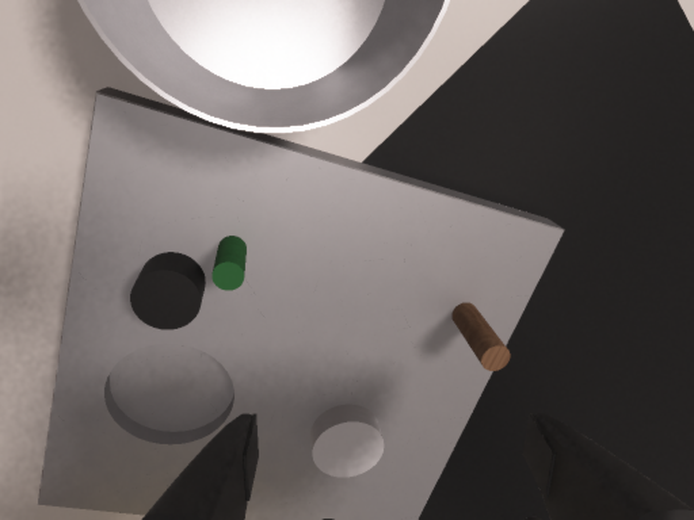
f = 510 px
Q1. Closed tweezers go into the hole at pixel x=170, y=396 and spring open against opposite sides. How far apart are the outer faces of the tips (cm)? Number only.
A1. 4.8

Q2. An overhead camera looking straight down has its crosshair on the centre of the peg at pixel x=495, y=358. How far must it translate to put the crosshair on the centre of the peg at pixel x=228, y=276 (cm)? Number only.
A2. 9.2

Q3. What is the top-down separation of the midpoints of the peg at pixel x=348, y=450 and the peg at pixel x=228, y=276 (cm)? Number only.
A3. 9.4

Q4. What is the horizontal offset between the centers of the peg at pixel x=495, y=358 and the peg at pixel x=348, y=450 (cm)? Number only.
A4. 7.1

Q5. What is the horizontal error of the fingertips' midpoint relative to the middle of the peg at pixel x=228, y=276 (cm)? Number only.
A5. 5.6

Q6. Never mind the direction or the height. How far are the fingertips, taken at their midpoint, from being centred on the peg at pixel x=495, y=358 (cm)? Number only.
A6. 4.2

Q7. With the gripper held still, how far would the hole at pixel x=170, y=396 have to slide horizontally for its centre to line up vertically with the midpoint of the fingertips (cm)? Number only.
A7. 7.6

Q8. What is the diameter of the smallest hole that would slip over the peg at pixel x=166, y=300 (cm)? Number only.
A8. 2.2

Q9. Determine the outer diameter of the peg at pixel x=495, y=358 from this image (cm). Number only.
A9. 1.0

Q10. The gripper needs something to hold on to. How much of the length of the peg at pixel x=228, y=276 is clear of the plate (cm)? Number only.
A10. 2.2

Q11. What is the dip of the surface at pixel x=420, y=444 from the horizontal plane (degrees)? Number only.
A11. 0

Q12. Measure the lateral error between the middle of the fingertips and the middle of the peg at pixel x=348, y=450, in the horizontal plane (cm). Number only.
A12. 5.2

